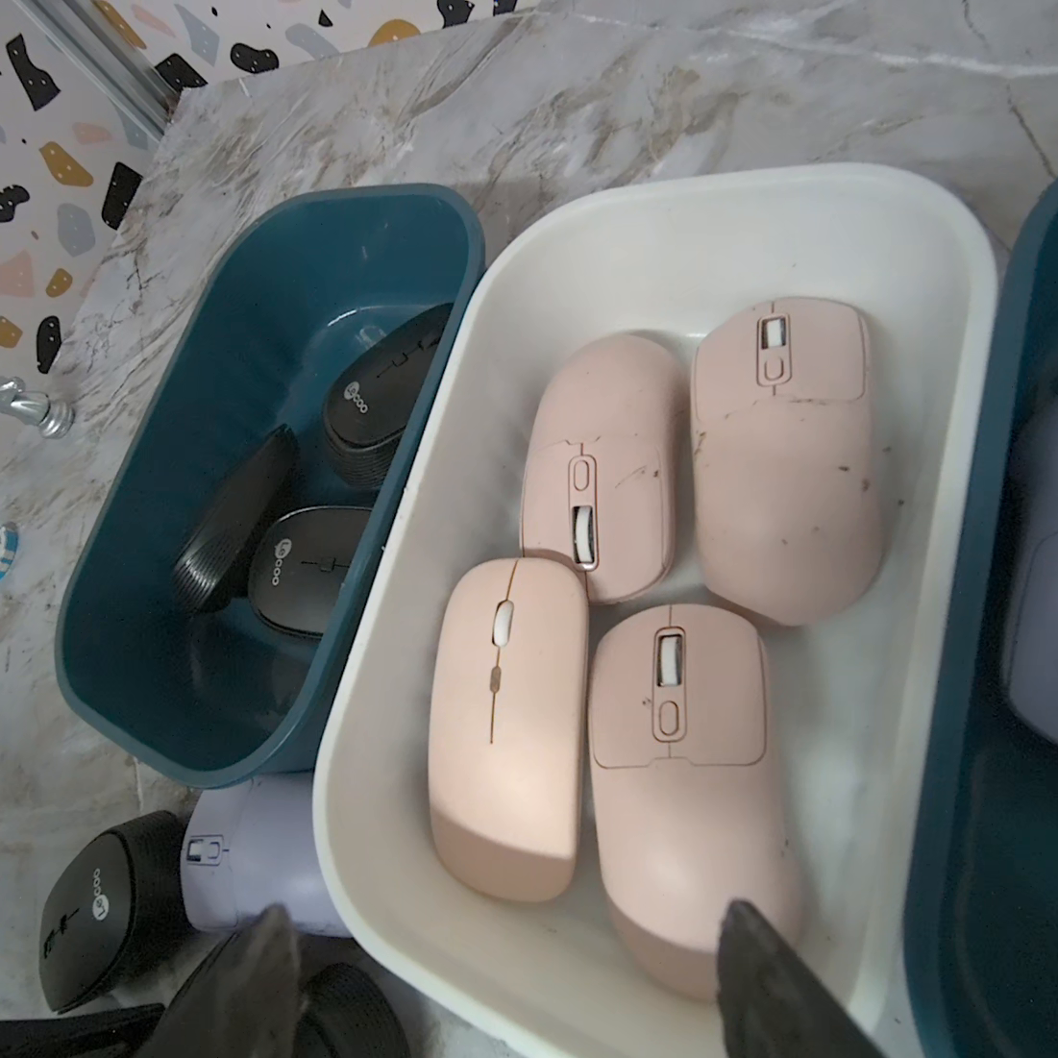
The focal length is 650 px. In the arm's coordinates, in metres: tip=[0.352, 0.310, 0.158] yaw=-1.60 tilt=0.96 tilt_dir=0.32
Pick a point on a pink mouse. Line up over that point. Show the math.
Pink mouse: at (679, 705)
Where the gripper would land: (674, 912)
Gap right in the picture ≈ 0.007 m
Gap up in the picture ≈ 0.053 m
Picture right, in the arm's axes = (cos(yaw), sin(yaw)) = (cos(-1.60), sin(-1.60)) = (-0.029, -1.000)
Picture up, in the arm's axes = (-sin(yaw), cos(yaw)) = (1.000, -0.029)
Move = gap right * picture right + gap up * picture up = 0.007 * (-0.029, -1.000) + 0.053 * (1.000, -0.029) = (0.053, -0.009) m
New position = tip + move = (0.352, 0.310) + (0.053, -0.009) = (0.405, 0.301) m
Length of the move = sqrt(0.053^2 + (-0.009)^2) = 0.054 m
Lined up before the move (within 0.02 m)? 0.054 >= 0.02, so no
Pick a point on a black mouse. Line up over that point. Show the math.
Black mouse: at (372, 397)
Where the gripper would land: (674, 912)
Gap right in the picture ≈ -0.117 m
Gap up in the picture ≈ 0.196 m
Picture right, in the arm's axes = (cos(yaw), sin(yaw)) = (cos(-1.60), sin(-1.60)) = (-0.029, -1.000)
Picture up, in the arm's axes = (-sin(yaw), cos(yaw)) = (1.000, -0.029)
Move = gap right * picture right + gap up * picture up = -0.117 * (-0.029, -1.000) + 0.196 * (1.000, -0.029) = (0.199, 0.111) m
New position = tip + move = (0.352, 0.310) + (0.199, 0.111) = (0.551, 0.421) m
Length of the move = sqrt(0.199^2 + 0.111^2) = 0.228 m
Lined up before the move (within 0.02 m)? 0.228 >= 0.02, so no
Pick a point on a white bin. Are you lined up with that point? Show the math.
White bin: at (653, 257)
Where the gripper would land: (674, 912)
Gap right in the picture ≈ 0.016 m, ignoring height (the point only appears left of the landing spot because of the viewpoint)
Gap up in the picture ≈ 0.206 m
Picture right, in the arm's axes = (cos(yaw), sin(yaw)) = (cos(-1.60), sin(-1.60)) = (-0.029, -1.000)
Picture up, in the arm's axes = (-sin(yaw), cos(yaw)) = (1.000, -0.029)
Move = gap right * picture right + gap up * picture up = 0.016 * (-0.029, -1.000) + 0.206 * (1.000, -0.029) = (0.206, -0.022) m
New position = tip + move = (0.352, 0.310) + (0.206, -0.022) = (0.558, 0.288) m
Length of the move = sqrt(0.206^2 + (-0.022)^2) = 0.207 m
Lined up (within 0.02 m)? 0.207 >= 0.02, so no
